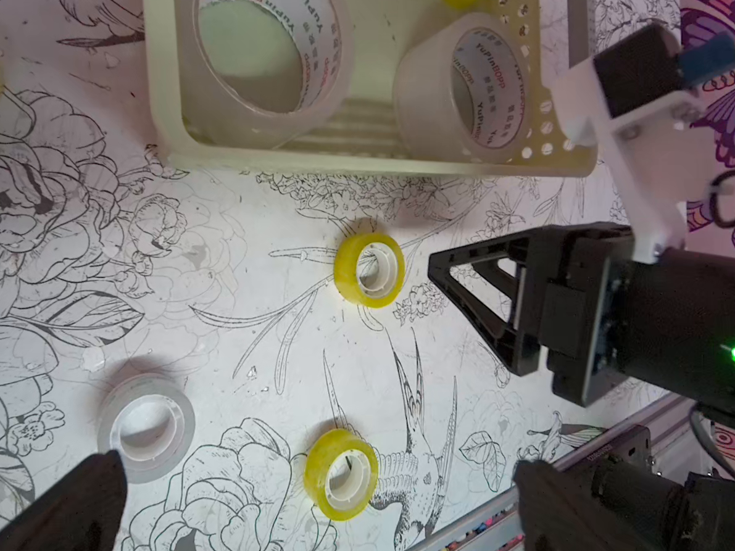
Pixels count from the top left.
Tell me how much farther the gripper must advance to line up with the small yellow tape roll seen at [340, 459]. Approx. 13.2 centimetres
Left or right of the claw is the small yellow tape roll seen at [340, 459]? Right
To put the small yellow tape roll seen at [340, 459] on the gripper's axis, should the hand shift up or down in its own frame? Down
